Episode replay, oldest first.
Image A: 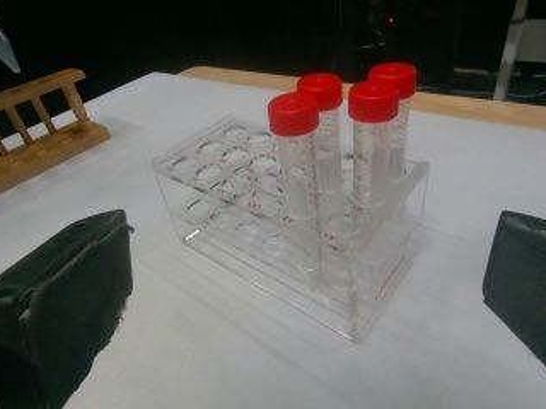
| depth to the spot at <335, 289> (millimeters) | 193 |
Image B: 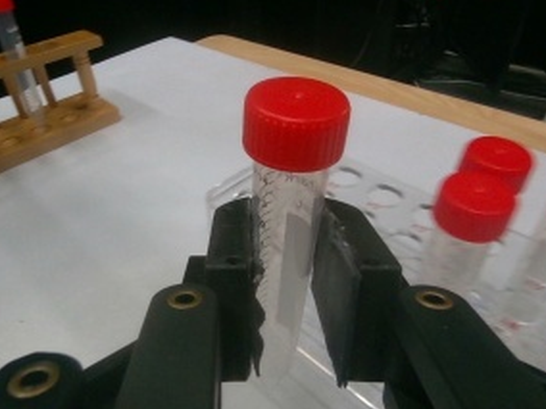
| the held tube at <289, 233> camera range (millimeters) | 81 |
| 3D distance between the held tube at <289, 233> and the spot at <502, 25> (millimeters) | 1759 |
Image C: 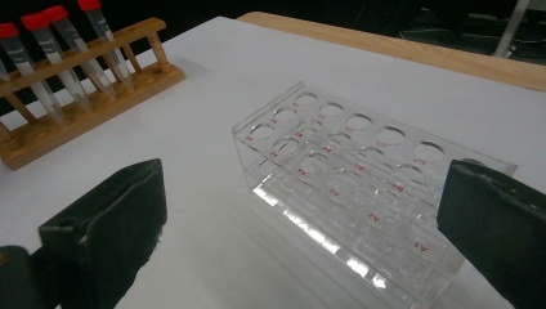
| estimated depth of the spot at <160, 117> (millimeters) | 359 |
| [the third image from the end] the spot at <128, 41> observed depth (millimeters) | 1263 |
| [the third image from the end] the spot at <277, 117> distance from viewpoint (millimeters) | 148 |
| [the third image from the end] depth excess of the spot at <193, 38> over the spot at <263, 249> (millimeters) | 1262 |
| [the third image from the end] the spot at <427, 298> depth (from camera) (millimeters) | 218 |
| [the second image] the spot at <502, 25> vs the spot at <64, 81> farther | spot at <502, 25> |
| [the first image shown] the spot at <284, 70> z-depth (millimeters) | 1677 |
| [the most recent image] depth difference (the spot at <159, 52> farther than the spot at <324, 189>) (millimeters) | 237 |
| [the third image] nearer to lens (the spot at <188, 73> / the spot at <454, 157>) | spot at <454, 157> |
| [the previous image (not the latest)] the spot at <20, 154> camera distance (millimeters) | 363 |
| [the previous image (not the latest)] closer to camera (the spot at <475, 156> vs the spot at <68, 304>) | spot at <475, 156> |
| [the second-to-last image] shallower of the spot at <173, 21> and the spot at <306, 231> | spot at <306, 231> |
